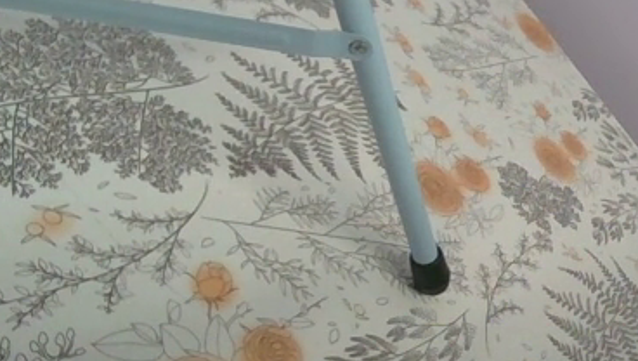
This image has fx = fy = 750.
camera depth of the surface at x=103, y=111	369 millimetres.
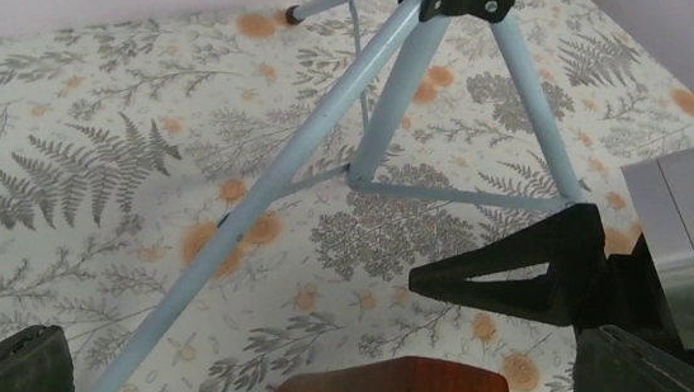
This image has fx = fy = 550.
camera depth of the surface at x=443, y=313	427 millimetres.
